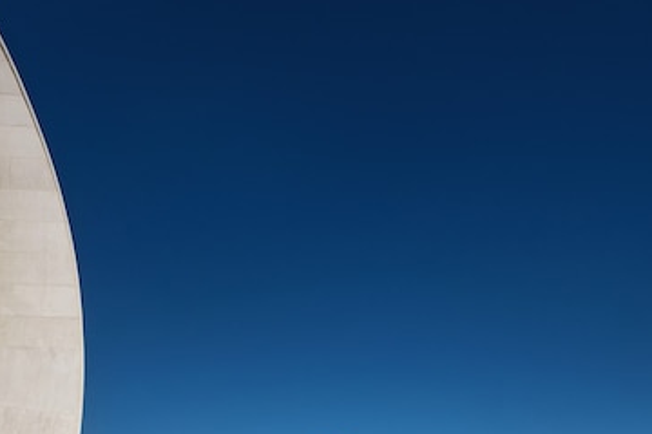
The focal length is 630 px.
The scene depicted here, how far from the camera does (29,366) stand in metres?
18.6

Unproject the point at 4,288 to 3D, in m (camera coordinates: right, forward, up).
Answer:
(-9.87, 19.03, -2.24)

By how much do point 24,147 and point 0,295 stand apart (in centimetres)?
461

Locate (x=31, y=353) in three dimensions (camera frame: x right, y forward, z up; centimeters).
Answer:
(-898, 1873, -420)

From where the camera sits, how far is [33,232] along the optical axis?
1960 cm

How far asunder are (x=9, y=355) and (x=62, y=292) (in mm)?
2444

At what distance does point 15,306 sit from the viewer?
19.0m

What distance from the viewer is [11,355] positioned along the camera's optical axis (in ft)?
60.7

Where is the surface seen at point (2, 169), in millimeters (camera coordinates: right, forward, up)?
(-9825, 19195, 1398)

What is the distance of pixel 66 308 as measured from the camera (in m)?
19.6

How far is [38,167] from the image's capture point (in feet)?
64.5

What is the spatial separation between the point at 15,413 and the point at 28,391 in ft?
2.31

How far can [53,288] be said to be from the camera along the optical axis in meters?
19.6

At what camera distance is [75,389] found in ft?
62.3

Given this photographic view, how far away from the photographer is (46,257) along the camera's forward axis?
1970 cm
